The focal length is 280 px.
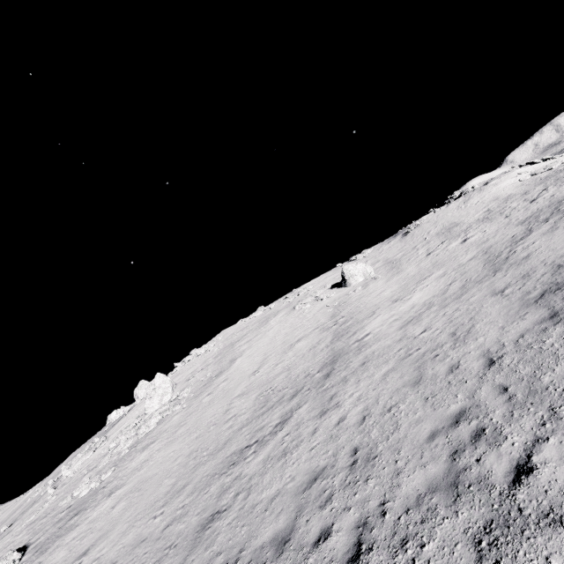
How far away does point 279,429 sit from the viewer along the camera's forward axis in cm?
1218

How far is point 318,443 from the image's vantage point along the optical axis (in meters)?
9.55

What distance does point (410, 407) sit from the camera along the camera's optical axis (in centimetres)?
823

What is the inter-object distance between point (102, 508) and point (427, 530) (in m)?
18.7

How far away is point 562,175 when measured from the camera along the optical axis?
23.4 meters

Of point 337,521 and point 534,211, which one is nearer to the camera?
point 337,521

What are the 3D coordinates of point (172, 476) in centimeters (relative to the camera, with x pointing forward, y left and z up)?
(1435, 558, -989)

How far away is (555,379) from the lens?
600cm

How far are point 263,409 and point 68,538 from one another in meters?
12.4

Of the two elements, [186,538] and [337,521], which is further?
[186,538]

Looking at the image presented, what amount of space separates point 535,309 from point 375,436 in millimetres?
6325

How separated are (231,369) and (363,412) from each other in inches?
715

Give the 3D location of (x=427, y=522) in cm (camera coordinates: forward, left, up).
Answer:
(496, -257, -422)

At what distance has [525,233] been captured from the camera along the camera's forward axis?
15977 mm

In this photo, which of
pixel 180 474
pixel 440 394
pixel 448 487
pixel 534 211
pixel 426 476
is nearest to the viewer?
pixel 448 487

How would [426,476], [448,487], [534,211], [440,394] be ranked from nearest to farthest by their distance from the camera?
[448,487]
[426,476]
[440,394]
[534,211]

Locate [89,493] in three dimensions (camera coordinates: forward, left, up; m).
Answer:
(19.44, 13.27, -14.55)

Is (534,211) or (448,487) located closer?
(448,487)

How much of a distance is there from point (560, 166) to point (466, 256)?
20.1 m

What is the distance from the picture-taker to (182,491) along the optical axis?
1242cm

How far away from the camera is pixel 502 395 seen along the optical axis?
6.51 m

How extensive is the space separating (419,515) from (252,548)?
447cm

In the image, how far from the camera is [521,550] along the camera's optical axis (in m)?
3.83
